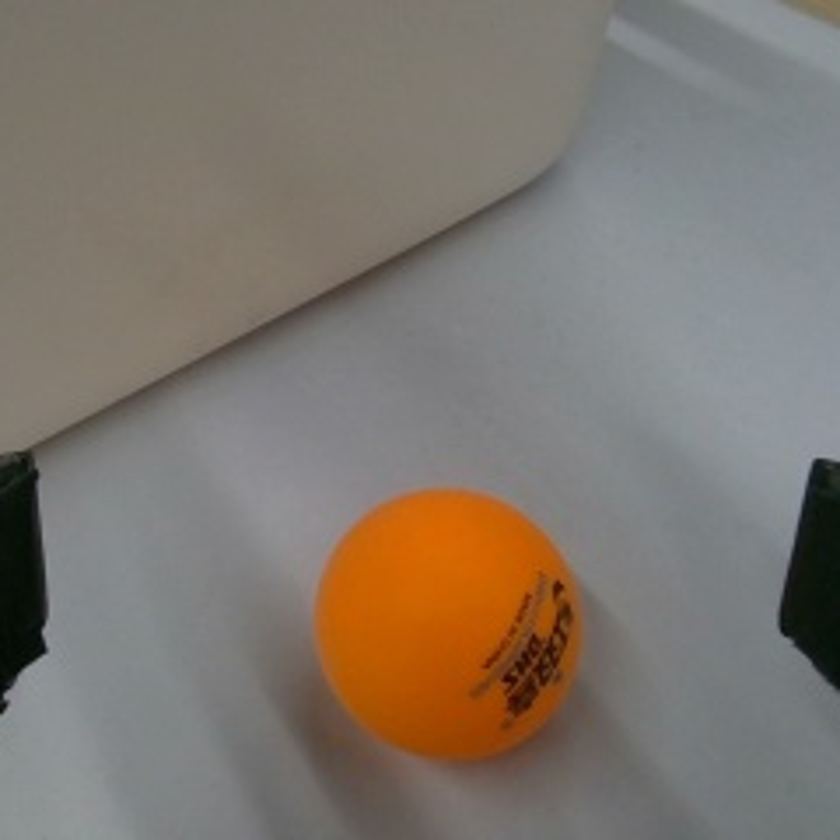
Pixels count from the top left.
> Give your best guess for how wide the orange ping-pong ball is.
~3.8 centimeters
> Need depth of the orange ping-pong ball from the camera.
~10.1 centimeters
